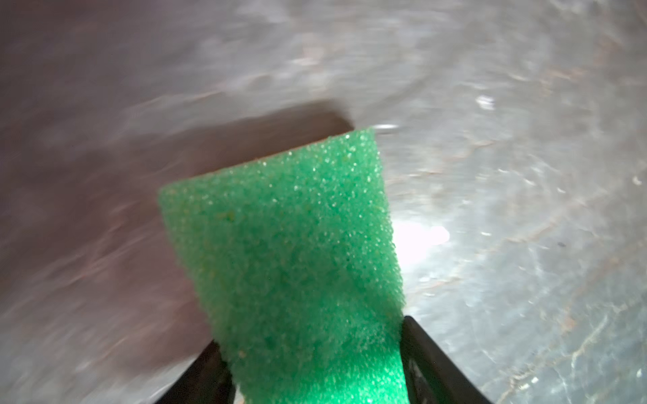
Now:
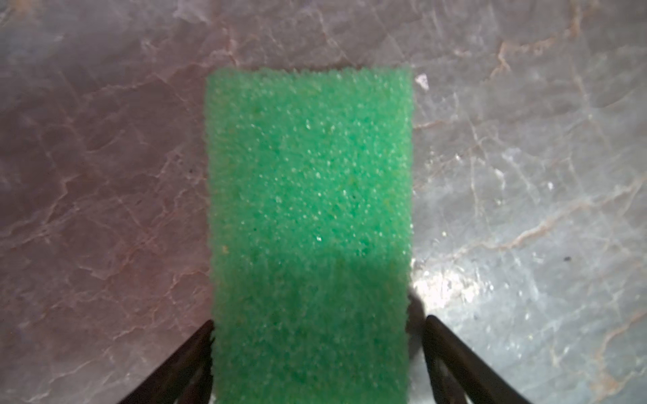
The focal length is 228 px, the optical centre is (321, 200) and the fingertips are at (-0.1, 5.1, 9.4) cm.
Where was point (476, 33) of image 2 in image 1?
[533, 59]
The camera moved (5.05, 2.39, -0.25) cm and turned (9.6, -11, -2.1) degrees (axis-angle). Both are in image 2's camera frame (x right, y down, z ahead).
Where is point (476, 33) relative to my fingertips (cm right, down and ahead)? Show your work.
Match in image 1: (533, 59)
Lens distortion: small
Without the rotation = (533, 59) rotated by (-9.6, 11, 2.1) degrees = (611, 92)
Shift in x = 611 - 476 = 135 px
Pixels from centre = 611 - 321 = 290 px
Depth = (focal length · move right - pixels from centre · move ahead) / shift = (228 · 5.05 - 290 · (-0.25)) / 135 = (1151.4 - (-72.5)) / 135 = 1223.9 / 135 = 9.1 cm
Right of the camera ≈ 6.2 cm
Down from the camera ≈ -6.2 cm
From the fingertips = (right, down, depth) - fingertips = (6.2, -6.2, 9.1) - (-0.1, 5.1, 9.4) = (6.3, -11.3, -0.3) cm
Is that point where the fingertips would close? no
